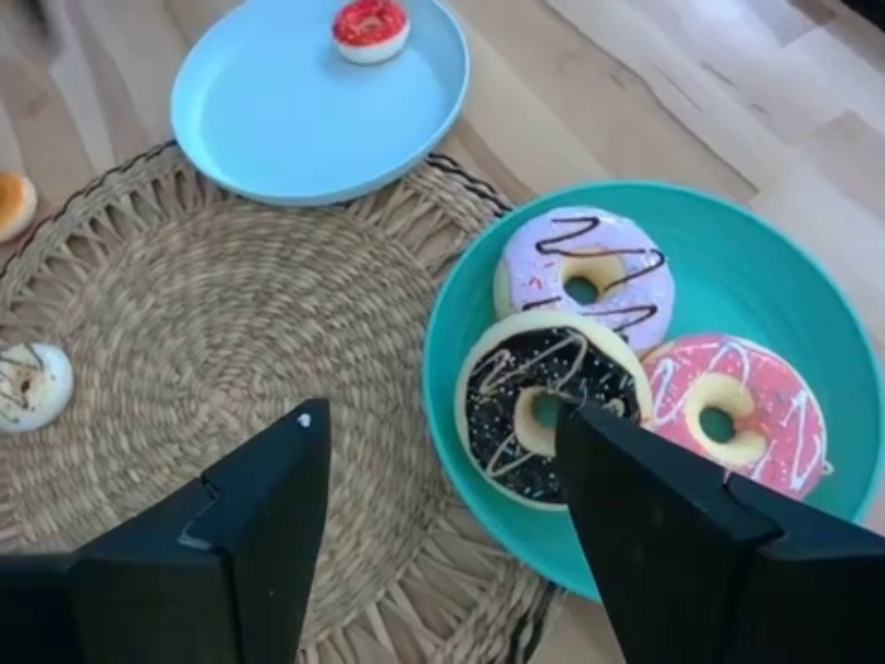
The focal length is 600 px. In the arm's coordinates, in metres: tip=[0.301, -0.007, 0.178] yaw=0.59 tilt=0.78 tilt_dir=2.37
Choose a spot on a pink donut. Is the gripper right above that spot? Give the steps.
Pink donut: at (729, 414)
Where the gripper would land: (501, 517)
Error right in the picture ≈ 0.102 m
Error up in the picture ≈ 0.043 m
Picture right, in the arm's axes = (cos(yaw), sin(yaw)) = (cos(0.59), sin(0.59)) = (0.831, 0.556)
Picture up, in the arm's axes = (-sin(yaw), cos(yaw)) = (-0.556, 0.831)
Move = error right · picture right + error up · picture up = 0.102 · (0.831, 0.556) + 0.043 · (-0.556, 0.831) = (0.061, 0.092) m
New position = tip + move = (0.301, -0.007) + (0.061, 0.092) = (0.362, 0.085) m
Distance to move = √(0.061² + 0.092²) = 0.110 m
Lined up (within 0.02 m)? 0.110 ≥ 0.02, so no
